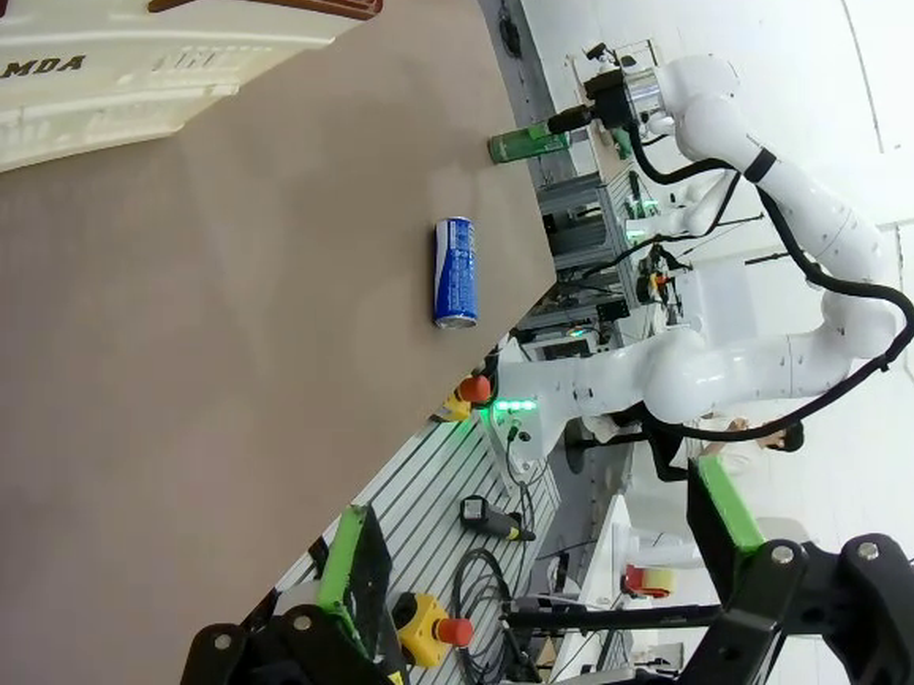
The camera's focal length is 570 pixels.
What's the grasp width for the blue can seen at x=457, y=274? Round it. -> 5 centimetres
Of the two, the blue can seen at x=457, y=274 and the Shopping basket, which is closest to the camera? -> The Shopping basket
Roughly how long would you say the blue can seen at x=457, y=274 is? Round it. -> 14 centimetres
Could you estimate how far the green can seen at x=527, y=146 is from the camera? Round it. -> 93 centimetres
